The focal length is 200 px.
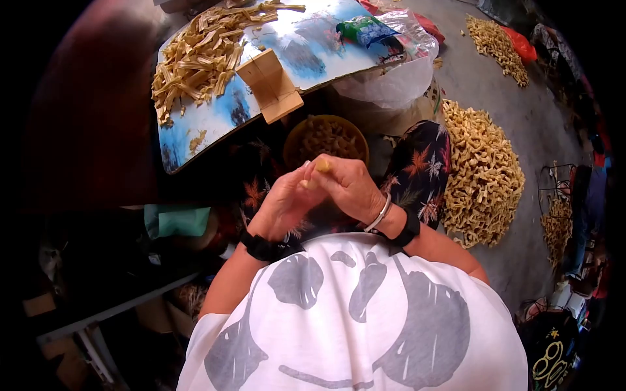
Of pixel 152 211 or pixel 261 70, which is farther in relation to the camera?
pixel 152 211

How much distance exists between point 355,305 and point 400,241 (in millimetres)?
128

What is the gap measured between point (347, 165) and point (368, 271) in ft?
0.463

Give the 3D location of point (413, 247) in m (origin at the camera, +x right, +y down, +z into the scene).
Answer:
(0.150, 0.052, 0.270)

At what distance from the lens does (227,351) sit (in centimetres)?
17.9

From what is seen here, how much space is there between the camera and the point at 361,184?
26.4 cm

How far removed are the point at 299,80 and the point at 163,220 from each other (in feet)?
1.949

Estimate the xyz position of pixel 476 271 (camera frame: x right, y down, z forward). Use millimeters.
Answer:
(273, 97, 242)

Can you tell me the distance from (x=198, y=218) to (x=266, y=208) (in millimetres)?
509

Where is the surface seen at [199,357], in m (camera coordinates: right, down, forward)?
(-0.132, 0.169, 0.161)

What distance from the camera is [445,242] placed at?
0.258 meters

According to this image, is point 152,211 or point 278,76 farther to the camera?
point 152,211

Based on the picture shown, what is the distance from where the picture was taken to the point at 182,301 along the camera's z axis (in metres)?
0.577

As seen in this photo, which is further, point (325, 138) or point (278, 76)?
point (325, 138)

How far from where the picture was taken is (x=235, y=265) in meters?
0.299

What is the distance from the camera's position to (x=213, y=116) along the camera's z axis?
0.343 meters

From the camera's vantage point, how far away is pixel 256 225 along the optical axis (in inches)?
12.34

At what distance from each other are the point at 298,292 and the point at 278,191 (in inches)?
6.59

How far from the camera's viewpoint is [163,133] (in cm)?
36.7

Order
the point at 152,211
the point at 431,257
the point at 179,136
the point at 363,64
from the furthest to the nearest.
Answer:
the point at 152,211 → the point at 179,136 → the point at 363,64 → the point at 431,257

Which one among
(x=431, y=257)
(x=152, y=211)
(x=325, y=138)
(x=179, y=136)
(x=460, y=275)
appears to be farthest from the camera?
(x=152, y=211)

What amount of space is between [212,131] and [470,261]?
53.2 centimetres

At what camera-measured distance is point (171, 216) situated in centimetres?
55.2
